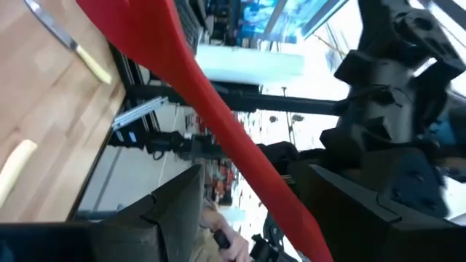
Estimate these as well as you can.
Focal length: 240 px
<question>Gripper-to-blade located at [42, 15] alignment offset, please. Report lengths in metres.</question>
<answer>left 0.274m and up 0.098m</answer>
<question>Compute the distance along the gripper's forward axis from the finger tips to the blade located at [42, 15]. Report lengths in metres.</question>
<answer>0.257m</answer>
